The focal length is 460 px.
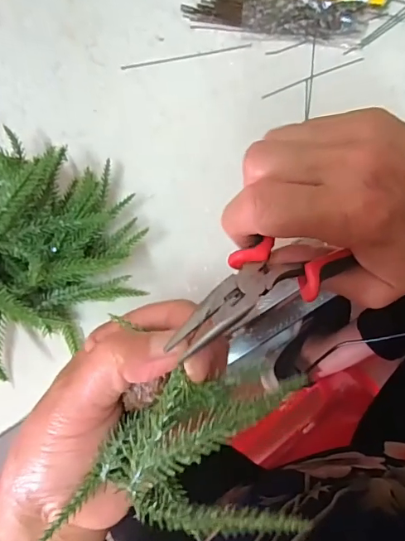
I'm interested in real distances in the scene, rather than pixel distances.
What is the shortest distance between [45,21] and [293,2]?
0.19 m

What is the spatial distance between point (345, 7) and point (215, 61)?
0.332 feet

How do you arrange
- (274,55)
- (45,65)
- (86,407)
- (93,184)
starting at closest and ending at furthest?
(86,407)
(93,184)
(274,55)
(45,65)

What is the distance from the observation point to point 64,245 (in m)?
0.32

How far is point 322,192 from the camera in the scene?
0.18 metres

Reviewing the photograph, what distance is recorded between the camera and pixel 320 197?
18.5cm

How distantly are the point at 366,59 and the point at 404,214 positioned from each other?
0.669ft

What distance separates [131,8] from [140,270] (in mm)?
206

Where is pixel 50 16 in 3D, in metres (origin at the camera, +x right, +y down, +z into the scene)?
(-0.115, -0.196, 0.399)

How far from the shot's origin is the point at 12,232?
30.4cm

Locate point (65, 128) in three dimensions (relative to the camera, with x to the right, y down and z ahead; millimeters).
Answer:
(-103, -107, 385)

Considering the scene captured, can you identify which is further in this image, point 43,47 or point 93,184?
point 43,47

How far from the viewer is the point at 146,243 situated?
34.8cm

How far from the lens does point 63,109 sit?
386 millimetres

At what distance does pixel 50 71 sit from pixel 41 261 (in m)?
0.17

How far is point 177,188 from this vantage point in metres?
0.36

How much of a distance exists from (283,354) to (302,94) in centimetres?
55.0

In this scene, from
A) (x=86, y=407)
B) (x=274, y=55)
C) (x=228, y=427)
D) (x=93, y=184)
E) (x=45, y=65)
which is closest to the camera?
(x=228, y=427)

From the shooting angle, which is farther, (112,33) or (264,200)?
(112,33)

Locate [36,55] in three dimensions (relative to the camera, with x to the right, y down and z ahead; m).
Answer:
(-0.126, -0.164, 0.395)

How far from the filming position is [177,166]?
1.178 feet

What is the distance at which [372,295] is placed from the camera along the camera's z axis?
20.8cm

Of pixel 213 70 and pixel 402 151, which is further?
pixel 213 70
